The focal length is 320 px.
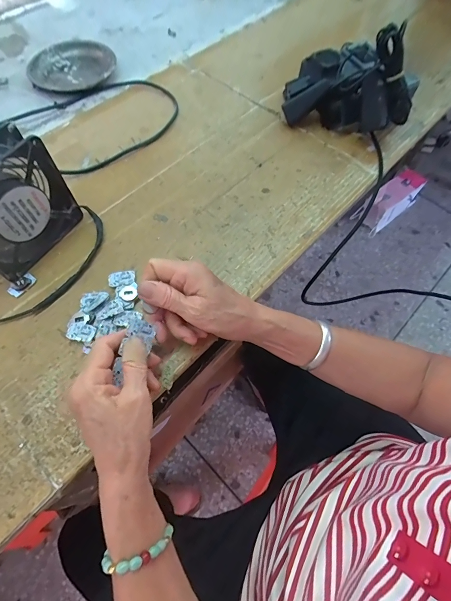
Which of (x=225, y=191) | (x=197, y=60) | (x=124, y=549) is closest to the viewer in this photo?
(x=124, y=549)

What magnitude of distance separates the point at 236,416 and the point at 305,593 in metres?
0.775

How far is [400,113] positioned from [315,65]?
147 mm

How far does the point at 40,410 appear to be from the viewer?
1.002ft

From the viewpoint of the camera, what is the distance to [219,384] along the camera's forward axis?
1057mm

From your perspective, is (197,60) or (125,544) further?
(197,60)

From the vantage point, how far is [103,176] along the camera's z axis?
44.1 cm

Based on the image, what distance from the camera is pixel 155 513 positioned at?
271mm

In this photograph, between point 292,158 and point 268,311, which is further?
point 292,158

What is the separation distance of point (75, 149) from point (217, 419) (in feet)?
2.785

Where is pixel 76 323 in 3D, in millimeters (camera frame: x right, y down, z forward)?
(-158, 25, 337)

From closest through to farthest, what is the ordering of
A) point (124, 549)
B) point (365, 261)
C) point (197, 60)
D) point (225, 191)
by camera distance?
point (124, 549) → point (225, 191) → point (197, 60) → point (365, 261)

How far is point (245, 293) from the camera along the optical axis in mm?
369

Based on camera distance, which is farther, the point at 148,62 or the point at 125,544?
the point at 148,62

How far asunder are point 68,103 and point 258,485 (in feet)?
3.396

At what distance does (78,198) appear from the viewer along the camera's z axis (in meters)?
0.415

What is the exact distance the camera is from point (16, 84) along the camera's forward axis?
1.741 ft

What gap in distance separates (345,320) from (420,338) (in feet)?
0.908

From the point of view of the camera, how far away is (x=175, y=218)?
412mm

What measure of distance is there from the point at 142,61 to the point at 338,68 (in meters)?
0.344

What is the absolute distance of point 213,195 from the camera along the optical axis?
43.0 centimetres

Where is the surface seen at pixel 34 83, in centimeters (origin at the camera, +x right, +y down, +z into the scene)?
(-31.4, -35.7, 52.2)

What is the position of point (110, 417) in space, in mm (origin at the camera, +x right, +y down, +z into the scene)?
(-89, 90, 245)
